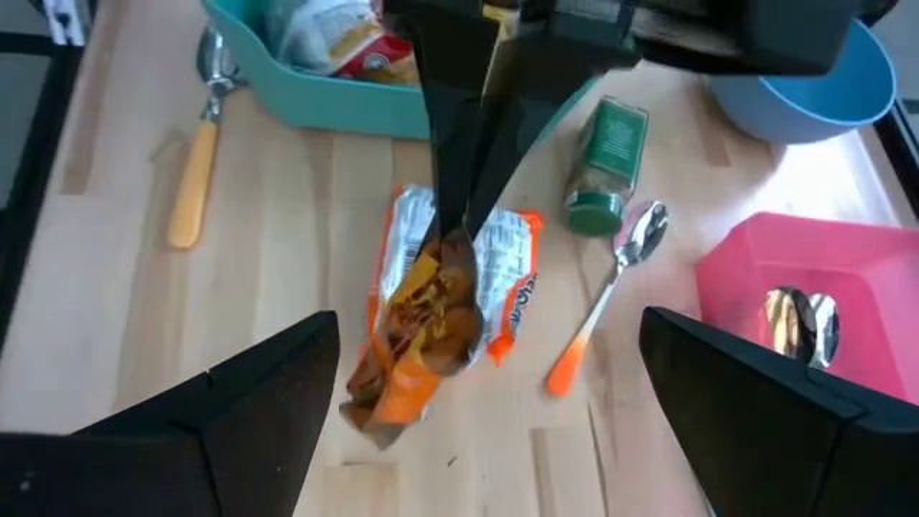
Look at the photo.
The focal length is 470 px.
**Which side of centre, left or right, is the only one the green spice jar at (603, 160) is present in?**
right

**Which of left or right would make the claim 'the green spice jar at (603, 160) isn't on the gripper's ___' the truth, judging by the camera view?**
left

